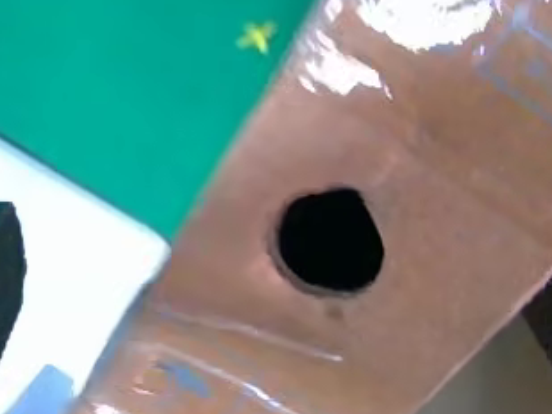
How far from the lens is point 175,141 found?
39.5cm

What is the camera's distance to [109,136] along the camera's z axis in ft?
1.324

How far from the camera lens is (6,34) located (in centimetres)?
39.1

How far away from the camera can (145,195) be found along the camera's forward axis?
0.415m

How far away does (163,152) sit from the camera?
15.75 inches
